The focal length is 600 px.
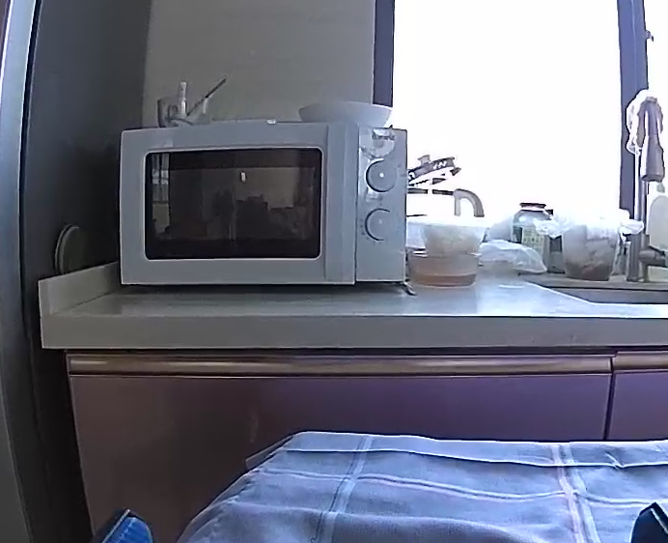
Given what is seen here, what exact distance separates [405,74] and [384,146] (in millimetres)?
541

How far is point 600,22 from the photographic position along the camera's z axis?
135.3 cm

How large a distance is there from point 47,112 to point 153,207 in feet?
0.77

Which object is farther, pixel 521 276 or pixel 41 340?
pixel 521 276

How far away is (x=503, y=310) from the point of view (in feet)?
2.47

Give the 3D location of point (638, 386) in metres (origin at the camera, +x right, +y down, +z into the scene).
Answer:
(0.409, 0.148, 0.717)

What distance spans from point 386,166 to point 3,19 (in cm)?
57.8

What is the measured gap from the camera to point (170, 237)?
88.8 centimetres

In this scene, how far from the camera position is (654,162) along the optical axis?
3.271 ft

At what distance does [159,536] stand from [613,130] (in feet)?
4.44

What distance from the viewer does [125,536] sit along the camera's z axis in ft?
0.32

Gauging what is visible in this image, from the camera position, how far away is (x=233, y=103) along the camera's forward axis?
1.21 metres

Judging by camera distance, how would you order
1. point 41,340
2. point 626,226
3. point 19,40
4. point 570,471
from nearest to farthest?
point 570,471, point 19,40, point 41,340, point 626,226

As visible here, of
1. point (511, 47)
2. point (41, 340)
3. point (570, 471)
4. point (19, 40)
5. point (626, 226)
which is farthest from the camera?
point (511, 47)

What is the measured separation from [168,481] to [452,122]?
40.03 inches

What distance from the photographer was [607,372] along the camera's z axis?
71.5 cm

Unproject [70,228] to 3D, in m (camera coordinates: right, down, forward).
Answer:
(-0.369, -0.068, 0.779)

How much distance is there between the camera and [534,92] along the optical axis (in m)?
1.36

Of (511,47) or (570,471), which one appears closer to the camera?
(570,471)

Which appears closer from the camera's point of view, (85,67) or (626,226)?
(85,67)

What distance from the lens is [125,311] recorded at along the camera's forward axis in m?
0.72

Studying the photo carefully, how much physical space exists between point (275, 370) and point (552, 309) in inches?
15.05

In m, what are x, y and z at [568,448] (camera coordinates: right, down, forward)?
(0.198, 0.148, 0.463)
